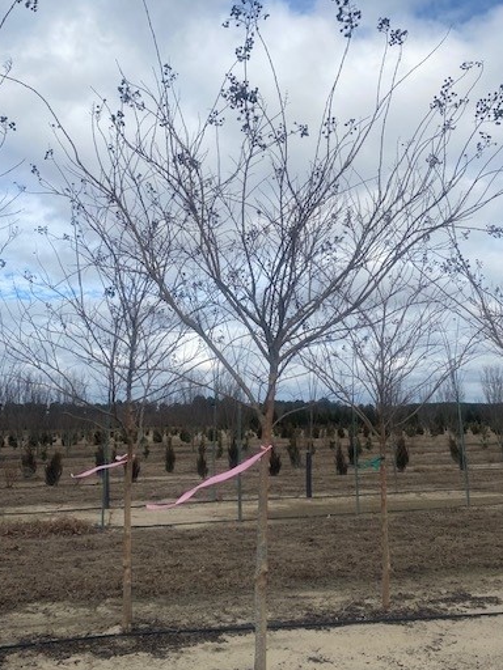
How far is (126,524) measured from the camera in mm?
5580

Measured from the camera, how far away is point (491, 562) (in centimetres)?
801

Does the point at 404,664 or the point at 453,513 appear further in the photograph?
the point at 453,513

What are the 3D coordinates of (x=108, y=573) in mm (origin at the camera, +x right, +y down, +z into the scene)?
(-1513, 2523, 7431)

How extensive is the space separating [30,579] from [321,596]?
2.97 m

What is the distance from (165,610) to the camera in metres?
6.21

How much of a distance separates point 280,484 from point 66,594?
36.5 ft

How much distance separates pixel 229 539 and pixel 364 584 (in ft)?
8.86

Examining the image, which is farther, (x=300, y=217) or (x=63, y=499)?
(x=63, y=499)

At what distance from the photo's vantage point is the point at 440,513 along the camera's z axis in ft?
37.8

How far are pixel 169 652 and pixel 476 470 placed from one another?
17.4 metres

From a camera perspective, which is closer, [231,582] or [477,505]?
[231,582]

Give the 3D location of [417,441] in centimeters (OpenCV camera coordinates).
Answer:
(787, 508, 3378)

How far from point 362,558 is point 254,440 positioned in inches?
1033

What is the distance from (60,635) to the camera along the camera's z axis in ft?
18.0

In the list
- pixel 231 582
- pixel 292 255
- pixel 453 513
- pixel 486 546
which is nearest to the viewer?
pixel 292 255

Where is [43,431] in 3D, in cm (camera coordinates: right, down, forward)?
(-826, 383, 2805)

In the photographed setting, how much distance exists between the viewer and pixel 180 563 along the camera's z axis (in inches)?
311

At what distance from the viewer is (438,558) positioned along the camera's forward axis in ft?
26.7

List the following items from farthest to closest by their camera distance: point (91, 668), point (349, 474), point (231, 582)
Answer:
point (349, 474)
point (231, 582)
point (91, 668)

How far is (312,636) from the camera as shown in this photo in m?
5.44

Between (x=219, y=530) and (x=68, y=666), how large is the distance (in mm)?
5510

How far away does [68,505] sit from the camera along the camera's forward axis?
46.1ft
